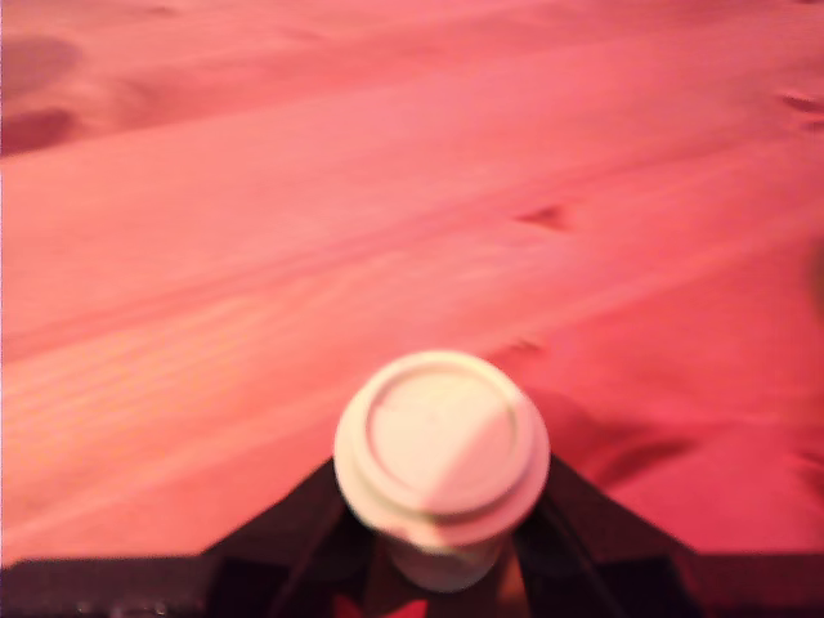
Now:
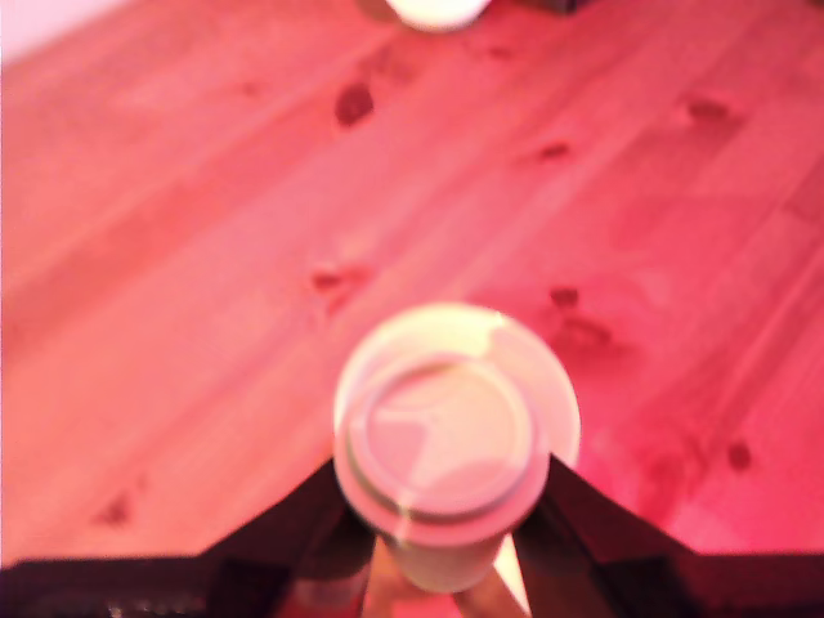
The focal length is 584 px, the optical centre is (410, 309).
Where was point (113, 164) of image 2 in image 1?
out of view
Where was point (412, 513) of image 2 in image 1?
moved
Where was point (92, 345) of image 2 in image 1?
[474, 53]
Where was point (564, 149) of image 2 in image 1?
out of view
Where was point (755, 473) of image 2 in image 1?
out of view
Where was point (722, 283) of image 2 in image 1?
out of view
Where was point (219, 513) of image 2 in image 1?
[632, 235]
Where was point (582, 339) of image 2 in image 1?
out of view
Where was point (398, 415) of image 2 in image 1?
moved
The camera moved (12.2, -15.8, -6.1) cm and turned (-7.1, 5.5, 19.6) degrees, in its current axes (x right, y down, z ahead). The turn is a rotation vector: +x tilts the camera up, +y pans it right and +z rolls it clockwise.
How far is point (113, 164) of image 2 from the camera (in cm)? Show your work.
Same point in image 1: out of view, so can't triangulate
Depth by eye: about 36.0 cm
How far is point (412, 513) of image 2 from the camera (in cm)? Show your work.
Same point in image 1: it moved, so can't triangulate
Depth by eye: about 8.7 cm
